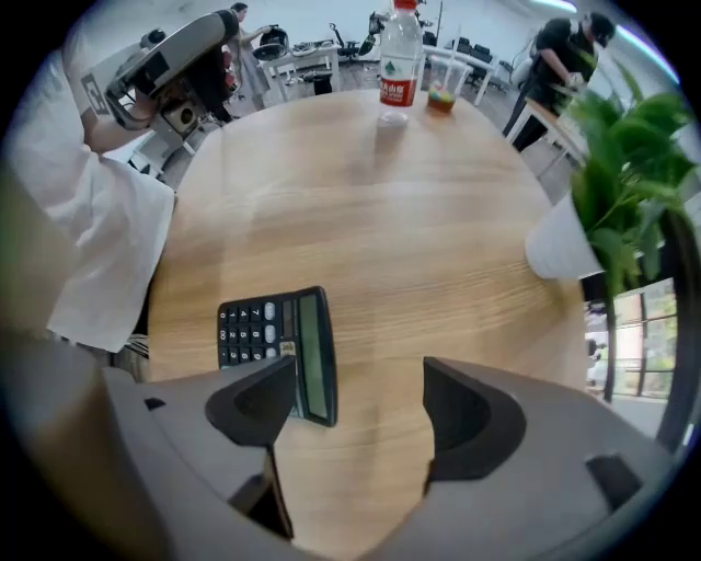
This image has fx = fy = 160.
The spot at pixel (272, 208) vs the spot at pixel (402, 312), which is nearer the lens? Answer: The spot at pixel (402, 312)
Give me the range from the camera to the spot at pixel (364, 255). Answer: 182 mm
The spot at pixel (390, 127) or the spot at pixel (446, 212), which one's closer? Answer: The spot at pixel (446, 212)
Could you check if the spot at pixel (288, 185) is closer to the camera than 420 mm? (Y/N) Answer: Y
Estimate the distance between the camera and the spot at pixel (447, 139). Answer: 235 mm
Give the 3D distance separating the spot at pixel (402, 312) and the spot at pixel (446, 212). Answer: 147 mm
